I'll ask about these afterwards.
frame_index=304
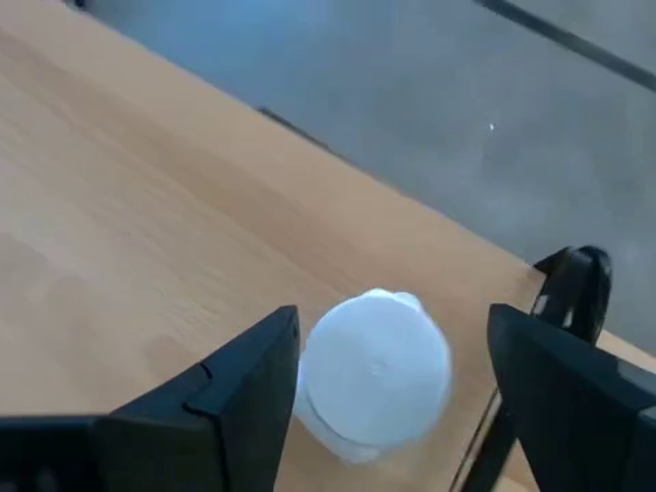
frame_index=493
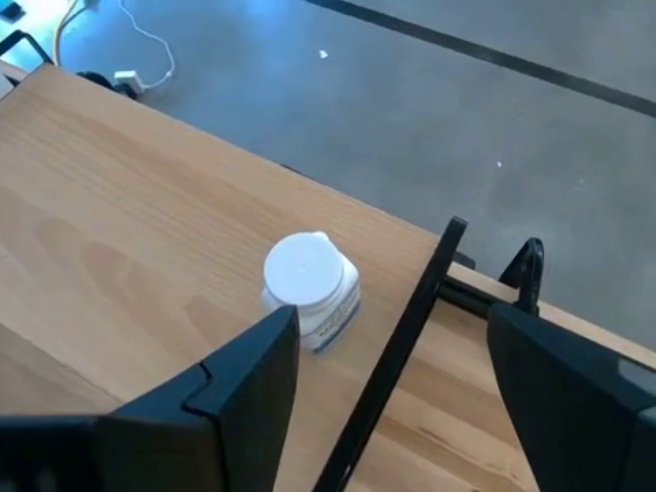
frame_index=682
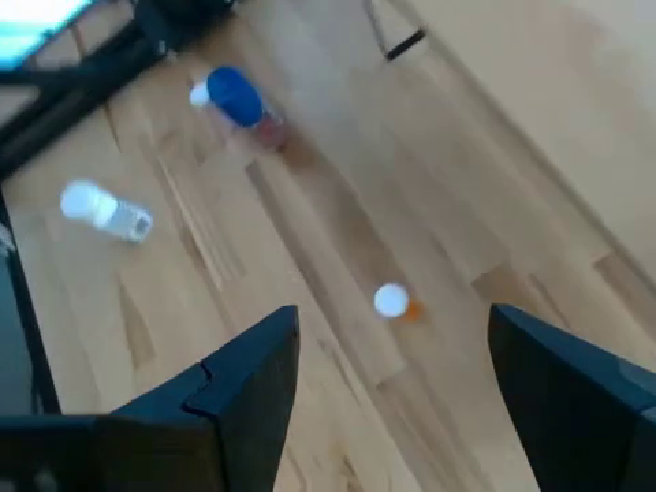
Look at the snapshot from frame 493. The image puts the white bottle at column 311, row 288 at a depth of 21.8 centimetres.
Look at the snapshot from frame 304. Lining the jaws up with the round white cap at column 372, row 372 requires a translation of 0.7 centimetres left and 1.6 centimetres down.
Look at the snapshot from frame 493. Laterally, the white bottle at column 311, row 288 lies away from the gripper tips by 3.4 centimetres left.
